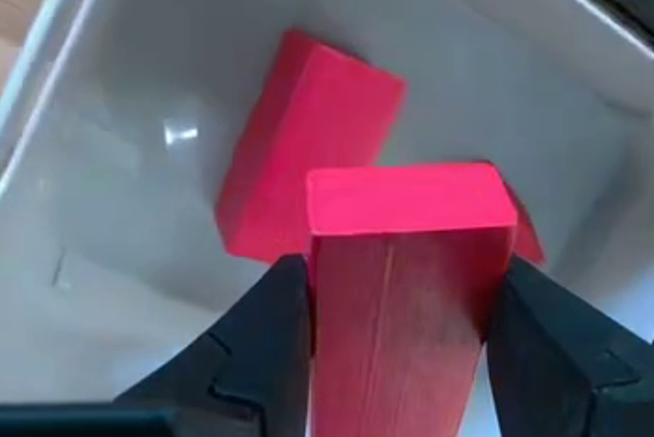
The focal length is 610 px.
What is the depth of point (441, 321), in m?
0.10
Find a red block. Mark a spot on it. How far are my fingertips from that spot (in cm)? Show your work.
Where the fingertips would meet: at (392, 279), depth: about 10.9 cm
Red block: at (411, 224), depth: about 8.7 cm
Ahead = object depth - fingertip depth = 8.7 - 10.9 = -2.2 cm
Right of the fingertips: about 0.1 cm
Down from the fingertips: about -1.2 cm
Total distance = sqrt(ahead^2 + right^2 + down^2) = sqrt((-2.2)^2 + 0.1^2 + (-1.2)^2) = 2.5 cm
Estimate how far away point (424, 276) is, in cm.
9.2
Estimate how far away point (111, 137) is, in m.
0.18
